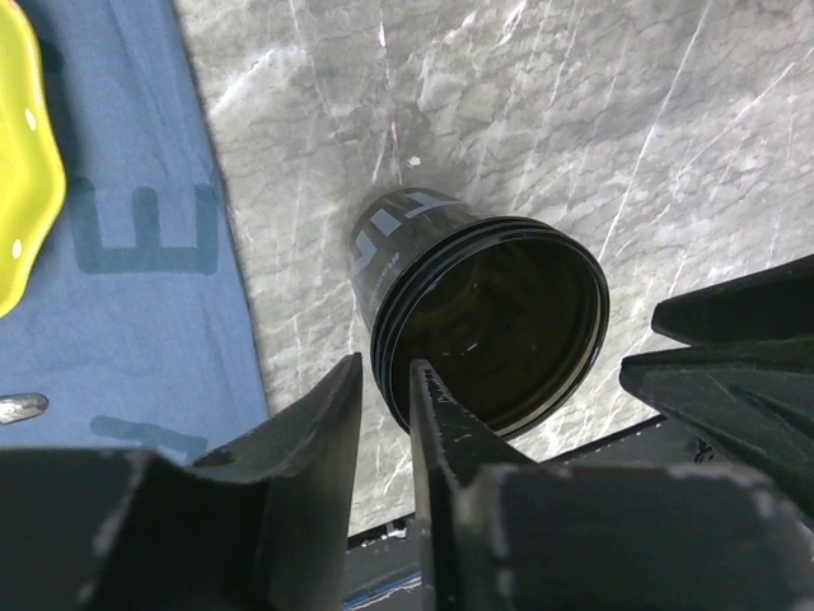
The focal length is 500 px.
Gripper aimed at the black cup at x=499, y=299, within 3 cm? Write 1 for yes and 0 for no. 0
